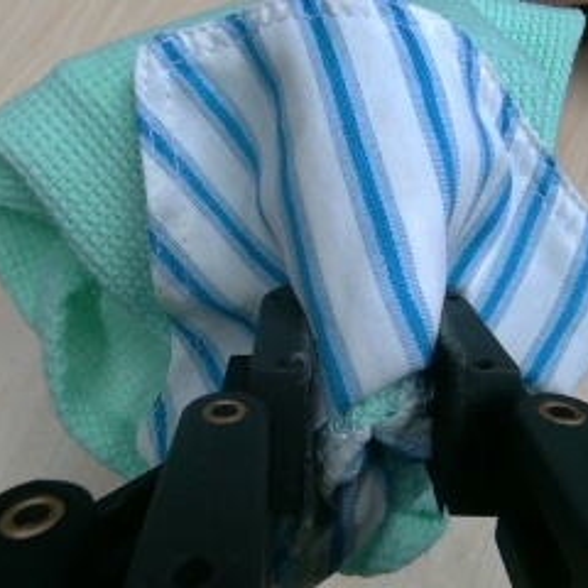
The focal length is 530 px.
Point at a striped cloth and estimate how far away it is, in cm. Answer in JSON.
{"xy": [354, 180], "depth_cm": 8.6}
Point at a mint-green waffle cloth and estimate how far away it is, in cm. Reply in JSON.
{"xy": [77, 184], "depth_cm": 10.5}
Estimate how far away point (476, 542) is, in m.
0.190
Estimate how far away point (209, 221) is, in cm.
10.5
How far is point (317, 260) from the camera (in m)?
0.087
